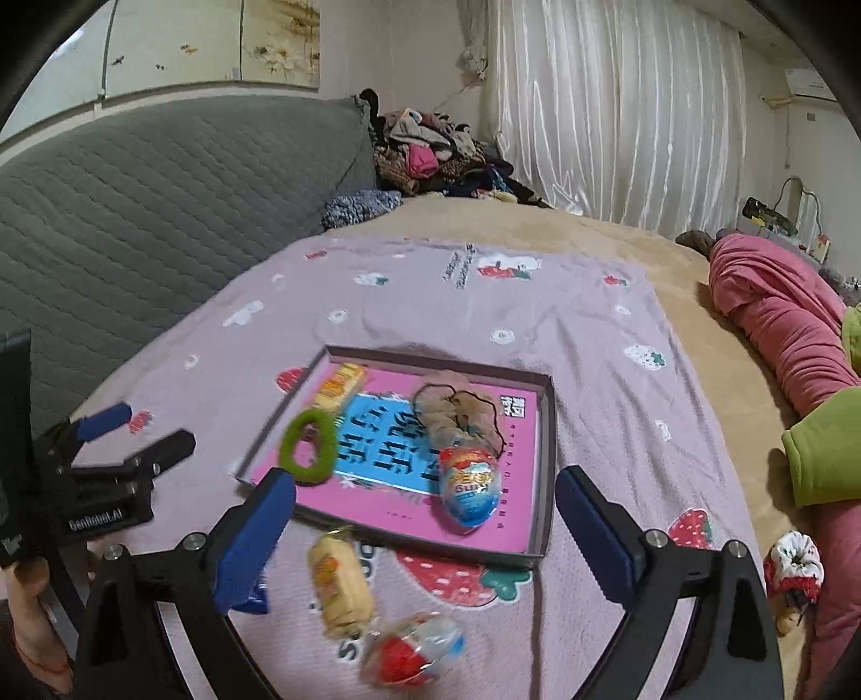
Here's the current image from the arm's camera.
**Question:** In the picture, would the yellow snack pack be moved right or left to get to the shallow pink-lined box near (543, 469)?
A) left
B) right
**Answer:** B

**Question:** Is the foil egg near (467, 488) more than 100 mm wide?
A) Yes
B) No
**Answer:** B

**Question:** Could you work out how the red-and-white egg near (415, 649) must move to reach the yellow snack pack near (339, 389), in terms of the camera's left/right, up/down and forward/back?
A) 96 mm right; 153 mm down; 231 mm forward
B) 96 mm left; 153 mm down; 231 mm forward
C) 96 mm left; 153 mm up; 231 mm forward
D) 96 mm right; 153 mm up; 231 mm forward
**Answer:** C

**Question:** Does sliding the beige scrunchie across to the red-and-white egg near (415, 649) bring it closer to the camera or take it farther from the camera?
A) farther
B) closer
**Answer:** B

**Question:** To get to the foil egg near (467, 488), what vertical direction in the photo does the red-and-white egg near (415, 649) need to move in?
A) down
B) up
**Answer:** B

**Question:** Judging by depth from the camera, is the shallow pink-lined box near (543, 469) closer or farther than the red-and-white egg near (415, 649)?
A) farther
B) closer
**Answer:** A

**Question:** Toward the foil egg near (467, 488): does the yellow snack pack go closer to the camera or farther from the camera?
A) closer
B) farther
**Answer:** A

